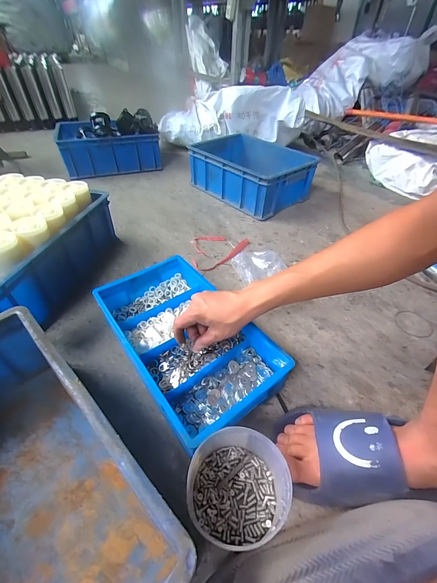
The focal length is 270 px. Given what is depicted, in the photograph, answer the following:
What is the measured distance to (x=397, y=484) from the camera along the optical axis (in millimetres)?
331

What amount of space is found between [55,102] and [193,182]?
127.6 centimetres

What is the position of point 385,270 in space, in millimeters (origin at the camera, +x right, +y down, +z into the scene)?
(215, -27, 346)

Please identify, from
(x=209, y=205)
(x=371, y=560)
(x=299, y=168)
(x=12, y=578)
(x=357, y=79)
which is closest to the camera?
(x=371, y=560)

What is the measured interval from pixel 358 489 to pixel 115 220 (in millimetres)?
894

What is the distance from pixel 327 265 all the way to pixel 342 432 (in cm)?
22.3

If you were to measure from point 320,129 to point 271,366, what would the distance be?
1513mm

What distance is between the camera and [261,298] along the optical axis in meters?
0.384

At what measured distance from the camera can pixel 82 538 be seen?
323 mm

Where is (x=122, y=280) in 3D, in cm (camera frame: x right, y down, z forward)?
(-19.3, -2.1, 53.8)

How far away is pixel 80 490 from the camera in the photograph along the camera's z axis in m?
0.357

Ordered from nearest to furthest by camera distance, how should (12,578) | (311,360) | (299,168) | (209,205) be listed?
(12,578) < (311,360) < (299,168) < (209,205)

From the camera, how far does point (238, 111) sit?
1.227 metres

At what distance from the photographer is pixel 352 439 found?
0.346 meters

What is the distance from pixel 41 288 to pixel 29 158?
1179 mm

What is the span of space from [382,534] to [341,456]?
0.255 feet

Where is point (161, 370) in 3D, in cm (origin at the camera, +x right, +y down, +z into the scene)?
(-9.7, 13.4, 45.2)

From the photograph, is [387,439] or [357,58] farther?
[357,58]

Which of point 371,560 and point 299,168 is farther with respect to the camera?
point 299,168

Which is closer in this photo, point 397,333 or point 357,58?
point 397,333

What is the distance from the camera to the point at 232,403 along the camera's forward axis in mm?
426

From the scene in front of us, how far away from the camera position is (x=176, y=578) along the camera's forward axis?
20.7cm

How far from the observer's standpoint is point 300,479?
35.2 centimetres
